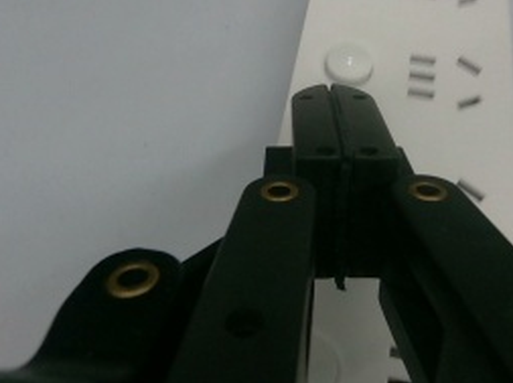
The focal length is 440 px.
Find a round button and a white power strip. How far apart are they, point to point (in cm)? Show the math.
Round button: pixel (347, 59), depth ~ 13.8 cm
White power strip: pixel (406, 33), depth ~ 14.5 cm
Offset in the image plane ~ 2.3 cm
Depth offset = 14.5 - 13.8 = 0.7 cm
Straight-line distance = sqrt(offset in the image plane**2 + depth offset**2) = sqrt(2.3**2 + 0.7**2) = 2.4 cm
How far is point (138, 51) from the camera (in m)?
0.177
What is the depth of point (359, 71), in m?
0.136
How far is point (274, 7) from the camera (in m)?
0.189
